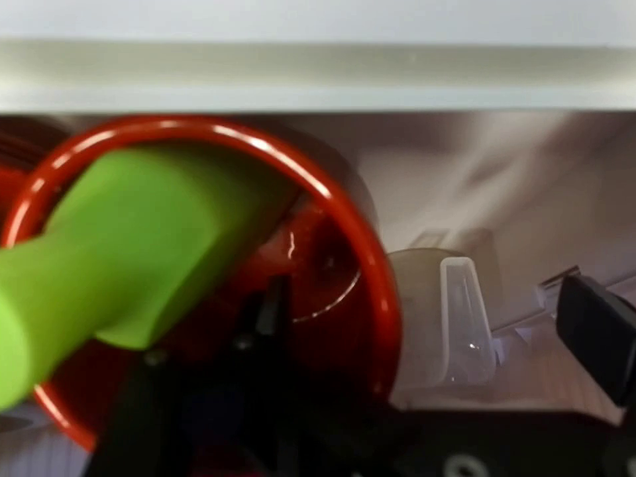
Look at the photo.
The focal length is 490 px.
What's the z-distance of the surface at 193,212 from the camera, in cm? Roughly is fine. Roughly 11 centimetres.
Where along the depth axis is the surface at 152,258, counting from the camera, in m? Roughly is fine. The surface at 152,258 sits about 0.10 metres away.
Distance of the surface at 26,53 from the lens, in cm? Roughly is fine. Depth: 7 centimetres.
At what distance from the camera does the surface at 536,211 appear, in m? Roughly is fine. Approximately 0.24 metres.
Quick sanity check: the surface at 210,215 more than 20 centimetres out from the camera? No
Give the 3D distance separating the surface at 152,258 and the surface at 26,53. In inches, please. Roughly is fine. Estimated: 2 inches.
